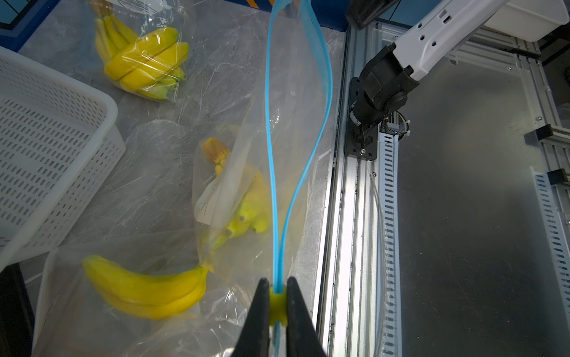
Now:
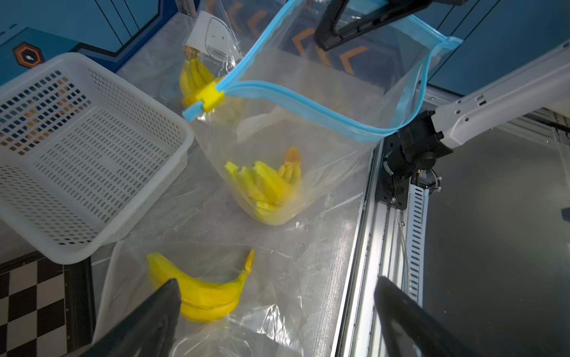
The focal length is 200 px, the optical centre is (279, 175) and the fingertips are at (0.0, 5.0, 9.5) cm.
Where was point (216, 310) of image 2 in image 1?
[175, 303]
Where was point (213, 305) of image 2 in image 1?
[168, 299]
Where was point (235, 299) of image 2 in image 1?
[197, 286]
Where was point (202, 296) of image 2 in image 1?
[152, 293]
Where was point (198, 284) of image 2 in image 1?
[147, 281]
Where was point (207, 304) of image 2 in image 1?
[160, 299]
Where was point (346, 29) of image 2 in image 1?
out of view
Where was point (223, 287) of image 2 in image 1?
[178, 278]
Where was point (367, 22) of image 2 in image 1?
out of view
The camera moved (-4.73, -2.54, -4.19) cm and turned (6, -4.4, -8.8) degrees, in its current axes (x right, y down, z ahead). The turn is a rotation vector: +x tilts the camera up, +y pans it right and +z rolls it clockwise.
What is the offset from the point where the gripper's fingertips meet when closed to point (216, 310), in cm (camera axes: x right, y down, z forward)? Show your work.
Same point in image 1: (175, 303)
Lens distortion: small
With the camera's turn undone = (175, 303) rotated by (-6, 4.4, 8.8) degrees = (167, 311)
Parallax in x = 167 - 216 = -49 px
Pixels from centre = 167 - 279 = -112 px
Depth = (focal length * move right - pixels from centre * move ahead) / parallax = (200 * (-4.73) - (-112) * (-4.19)) / (-49) = (-946 - 469.28) / (-49) = -1415.28 / (-49) = 28.9 cm
Right of the camera: about -9.1 cm
Down from the camera: about 18.2 cm
From the fingertips = (right, down, depth) - fingertips = (-9.1, 18.2, 28.9) - (0.0, 5.0, 9.5) = (-9.1, 13.2, 19.4) cm
Between the fingers? no
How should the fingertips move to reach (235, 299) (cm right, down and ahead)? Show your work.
Same point in image 1: (197, 286)
Lens distortion: small
With the camera's turn undone = (197, 286) rotated by (-6, 4.4, 8.8) degrees = (192, 297)
Parallax in x = 192 - 235 = -43 px
Pixels from centre = 192 - 279 = -87 px
Depth = (focal length * move right - pixels from centre * move ahead) / parallax = (200 * (-4.73) - (-87) * (-4.19)) / (-43) = (-946 - 364.53) / (-43) = -1310.53 / (-43) = 30.5 cm
Right of the camera: about -6.7 cm
Down from the camera: about 17.7 cm
From the fingertips = (right, down, depth) - fingertips = (-6.7, 17.7, 30.5) - (0.0, 5.0, 9.5) = (-6.7, 12.7, 21.0) cm
Between the fingers? no
